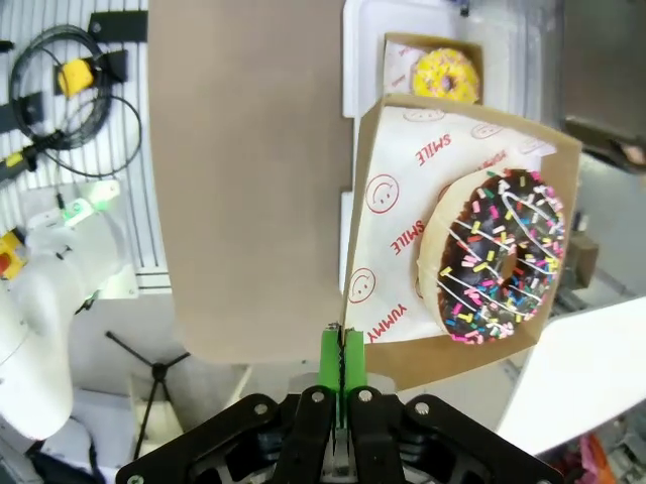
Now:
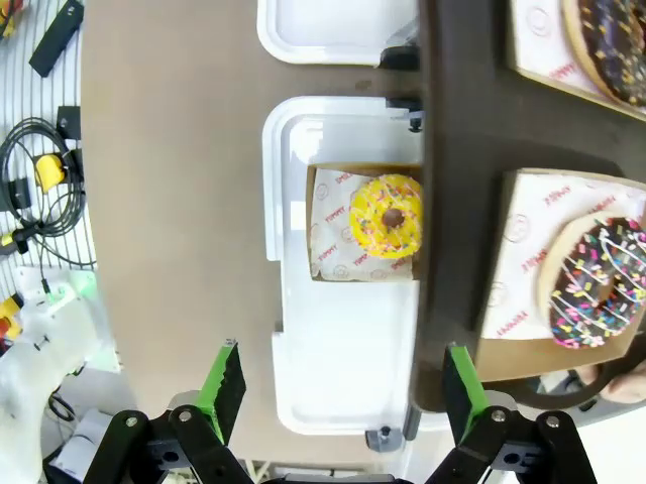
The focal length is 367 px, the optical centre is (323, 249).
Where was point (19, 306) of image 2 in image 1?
[21, 239]
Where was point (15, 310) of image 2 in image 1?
[16, 244]
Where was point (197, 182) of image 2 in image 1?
[274, 50]
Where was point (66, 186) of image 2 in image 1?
[92, 91]
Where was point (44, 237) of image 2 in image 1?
[59, 151]
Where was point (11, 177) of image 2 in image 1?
[23, 92]
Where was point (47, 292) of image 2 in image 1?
[62, 209]
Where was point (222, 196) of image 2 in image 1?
[298, 63]
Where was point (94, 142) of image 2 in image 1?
[163, 17]
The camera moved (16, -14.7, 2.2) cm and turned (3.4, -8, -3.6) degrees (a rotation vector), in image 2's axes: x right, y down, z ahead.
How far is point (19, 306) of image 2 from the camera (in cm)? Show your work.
Same point in image 1: (21, 239)
Lens distortion: too large to triangulate
Estimated depth ≈ 62.3 cm
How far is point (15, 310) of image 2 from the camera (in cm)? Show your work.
Same point in image 1: (16, 244)
Lens distortion: too large to triangulate
Estimated depth ≈ 60.4 cm
